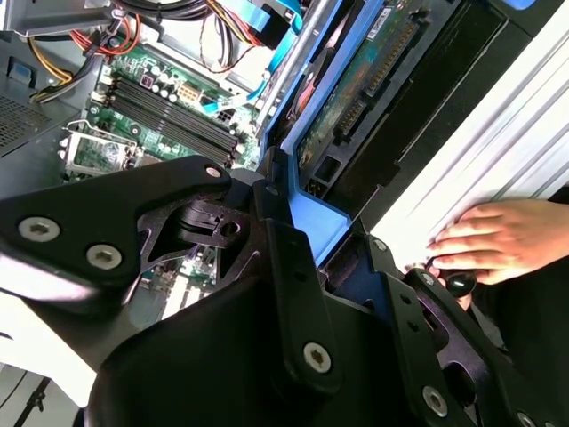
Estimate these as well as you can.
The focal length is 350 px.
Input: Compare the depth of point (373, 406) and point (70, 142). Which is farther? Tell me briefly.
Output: Point (70, 142) lies farther out.
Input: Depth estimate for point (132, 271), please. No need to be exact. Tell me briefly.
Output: I'd say 7cm.
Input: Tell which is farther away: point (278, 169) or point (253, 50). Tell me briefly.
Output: Looks like point (253, 50).
